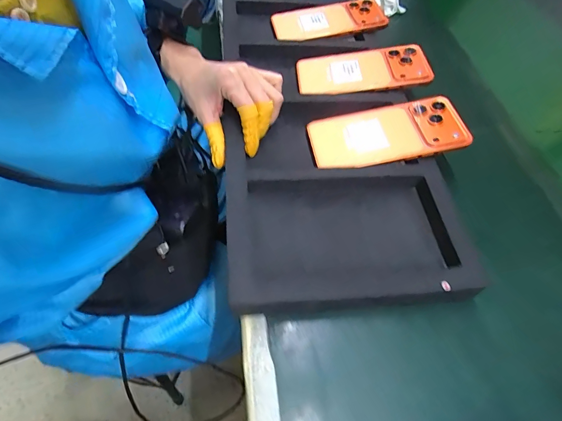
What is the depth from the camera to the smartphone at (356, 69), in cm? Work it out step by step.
Edges: (297, 81), (429, 63)
Real size across the view: about 17.1 cm
Size in pixels = sqrt((429 - 297)^2 + (81 - 63)^2) = 133 px
Focal length: about 340 px
Depth = focal length * real size / size in pixels = 340 * 17.1 / 133 = 43.7 cm
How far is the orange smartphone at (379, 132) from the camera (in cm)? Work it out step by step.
Edges: (312, 151), (463, 121)
Real size across the view: about 16.9 cm
Size in pixels = sqrt((463 - 312)^2 + (151 - 121)^2) = 154 px
Depth = focal length * real size / size in pixels = 340 * 16.9 / 154 = 37.3 cm
